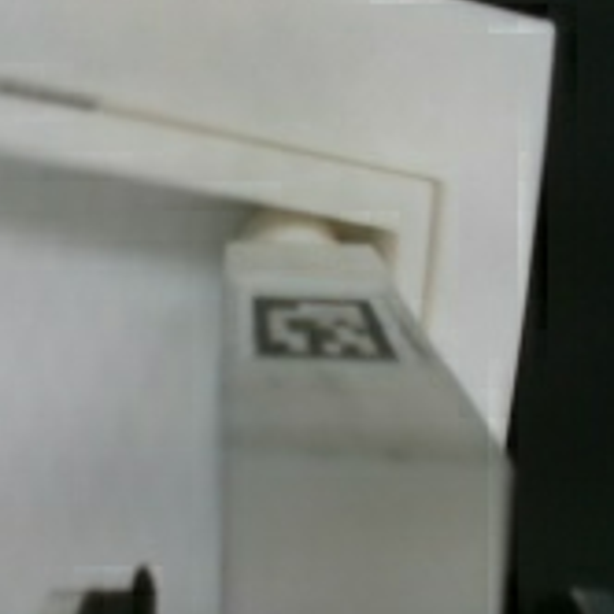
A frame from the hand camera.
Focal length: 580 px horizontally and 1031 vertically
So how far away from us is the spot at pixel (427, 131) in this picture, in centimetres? 12.2 centimetres
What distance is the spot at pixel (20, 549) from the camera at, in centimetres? 15.4 centimetres
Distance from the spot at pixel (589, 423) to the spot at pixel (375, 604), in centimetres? 12.3 centimetres
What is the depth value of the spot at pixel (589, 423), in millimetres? 169 millimetres
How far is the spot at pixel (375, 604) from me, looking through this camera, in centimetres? 6.8 centimetres
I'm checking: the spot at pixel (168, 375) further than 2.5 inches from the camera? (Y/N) Y
